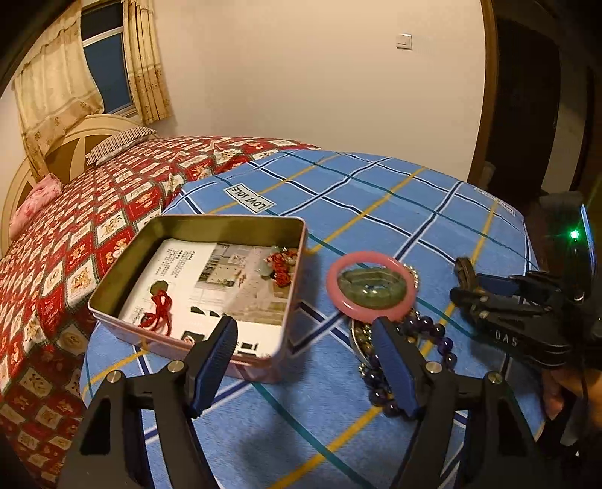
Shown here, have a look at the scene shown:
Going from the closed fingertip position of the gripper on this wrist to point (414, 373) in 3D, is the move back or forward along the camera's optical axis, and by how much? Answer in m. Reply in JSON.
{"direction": "back", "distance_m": 0.062}

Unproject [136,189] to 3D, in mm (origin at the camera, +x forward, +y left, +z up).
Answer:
(460, 426, 178)

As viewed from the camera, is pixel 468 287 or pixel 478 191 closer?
pixel 468 287

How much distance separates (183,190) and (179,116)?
7.218 feet

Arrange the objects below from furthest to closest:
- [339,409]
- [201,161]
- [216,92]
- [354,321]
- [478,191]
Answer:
[216,92]
[201,161]
[478,191]
[354,321]
[339,409]

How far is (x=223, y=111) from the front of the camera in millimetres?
1797

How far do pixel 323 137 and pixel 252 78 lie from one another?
813 millimetres

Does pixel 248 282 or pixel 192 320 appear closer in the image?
pixel 192 320

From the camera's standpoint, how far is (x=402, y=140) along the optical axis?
109.9 centimetres

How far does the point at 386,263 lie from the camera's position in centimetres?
20.7

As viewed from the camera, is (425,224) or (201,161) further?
(201,161)

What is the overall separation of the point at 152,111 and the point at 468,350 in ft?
8.044

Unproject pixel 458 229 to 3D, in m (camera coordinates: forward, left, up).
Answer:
(0.262, -0.210, 0.041)

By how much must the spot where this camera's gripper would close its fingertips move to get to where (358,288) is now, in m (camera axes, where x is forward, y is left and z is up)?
(0.046, -0.043, 0.012)

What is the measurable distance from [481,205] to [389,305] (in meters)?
0.284

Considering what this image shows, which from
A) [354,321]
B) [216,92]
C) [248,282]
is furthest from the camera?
[216,92]

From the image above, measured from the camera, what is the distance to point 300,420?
0.429ft

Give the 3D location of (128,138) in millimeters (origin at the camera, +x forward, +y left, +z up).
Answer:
(1235, 1369, 942)

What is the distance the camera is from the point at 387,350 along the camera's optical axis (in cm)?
9.1

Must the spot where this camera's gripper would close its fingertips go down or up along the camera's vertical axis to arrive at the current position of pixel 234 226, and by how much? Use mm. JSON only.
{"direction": "up", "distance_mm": 71}

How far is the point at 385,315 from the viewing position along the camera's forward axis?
6.38 inches

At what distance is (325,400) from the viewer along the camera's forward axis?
0.468ft

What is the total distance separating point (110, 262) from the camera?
0.296m

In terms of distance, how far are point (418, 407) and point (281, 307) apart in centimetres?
15.9

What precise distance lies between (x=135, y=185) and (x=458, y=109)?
1.399 meters

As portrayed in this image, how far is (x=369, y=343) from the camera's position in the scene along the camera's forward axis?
0.519 ft

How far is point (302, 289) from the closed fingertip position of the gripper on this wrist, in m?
0.092
